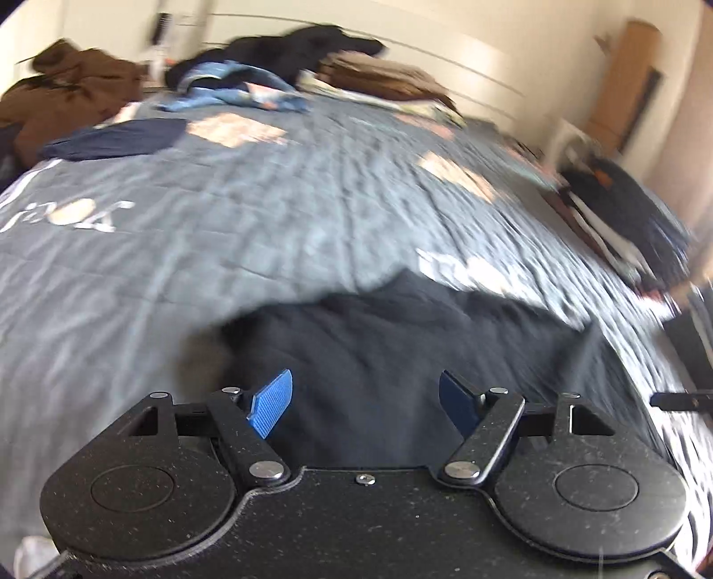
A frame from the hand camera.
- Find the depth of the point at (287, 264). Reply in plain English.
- In camera coordinates, the point at (287, 264) has a depth of 329 mm.
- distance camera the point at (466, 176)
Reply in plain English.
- The photo places the point at (466, 176) at a depth of 734 mm.
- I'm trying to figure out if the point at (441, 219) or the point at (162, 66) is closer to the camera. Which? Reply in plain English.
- Of the point at (441, 219) and the point at (162, 66), nearest the camera position is the point at (441, 219).
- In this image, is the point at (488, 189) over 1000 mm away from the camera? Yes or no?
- no
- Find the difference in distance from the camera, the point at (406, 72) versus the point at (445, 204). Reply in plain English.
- Measured from the camera, the point at (406, 72) sits behind the point at (445, 204) by 573 mm.
